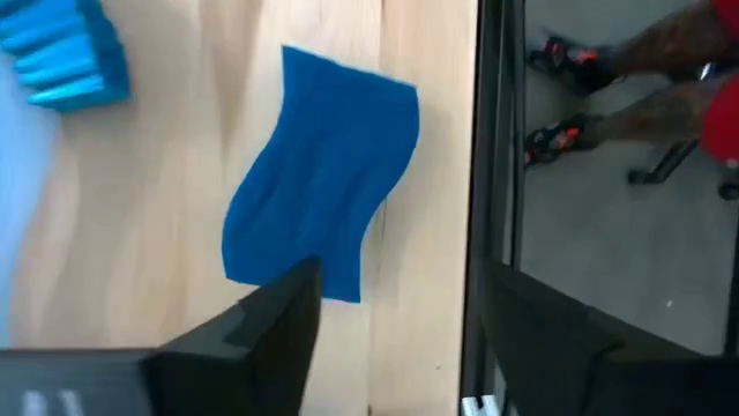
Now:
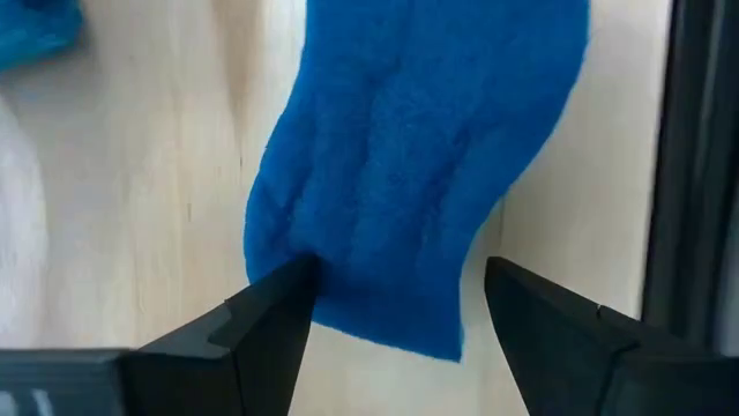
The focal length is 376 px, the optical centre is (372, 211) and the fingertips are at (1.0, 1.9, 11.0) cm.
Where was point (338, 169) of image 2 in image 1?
[288, 187]
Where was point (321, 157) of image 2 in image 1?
[278, 180]
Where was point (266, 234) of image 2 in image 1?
[240, 223]
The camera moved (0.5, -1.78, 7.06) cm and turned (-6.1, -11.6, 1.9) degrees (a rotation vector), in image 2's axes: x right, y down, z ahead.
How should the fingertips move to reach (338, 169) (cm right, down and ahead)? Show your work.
Match in image 1: (288, 187)
Lens distortion: small
Without the rotation = (288, 187) rotated by (6.1, 11.6, -1.9) degrees = (364, 149)
Disparity in x = 364 − 338 = 26 px
Pixels from centre = 364 − 372 = -8 px
Depth = (focal length × move right − pixels from centre × move ahead) ÷ disparity = (376 × 0.5 − (-8) × 7.06) ÷ 26 = (188 − (-56.48)) ÷ 26 = 244.48 ÷ 26 = 9.4 cm
Right of the camera = (x − centre x) × depth ÷ focal length = (338 − 372) × 9.4 ÷ 376 = -0.9 cm
Down from the camera = (y − centre y) × depth ÷ focal length = (169 − 211) × 9.4 ÷ 376 = -1.1 cm
From the fingertips = (right, down, depth) − fingertips = (-0.9, -1.1, 9.4) − (1.0, 1.9, 11.0) = (-1.9, -3.0, -1.6) cm
Would the fingertips close on that exact spot? no
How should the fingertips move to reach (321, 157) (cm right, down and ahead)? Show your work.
Match in image 1: (278, 180)
Lens distortion: small
Without the rotation = (278, 180) rotated by (6.1, 11.6, -1.9) degrees = (354, 142)
Disparity in x = 354 − 321 = 33 px
Pixels from centre = 354 − 372 = -18 px
Depth = (focal length × move right − pixels from centre × move ahead) ÷ disparity = (376 × 0.5 − (-18) × 7.06) ÷ 33 = (188 − (-127.08)) ÷ 33 = 315.08 ÷ 33 = 9.5 cm
Right of the camera = (x − centre x) × depth ÷ focal length = (321 − 372) × 9.5 ÷ 376 = -1.3 cm
Down from the camera = (y − centre y) × depth ÷ focal length = (157 − 211) × 9.5 ÷ 376 = -1.4 cm
From the fingertips = (right, down, depth) − fingertips = (-1.3, -1.4, 9.5) − (1.0, 1.9, 11.0) = (-2.3, -3.3, -1.5) cm
Would the fingertips close on that exact spot? no
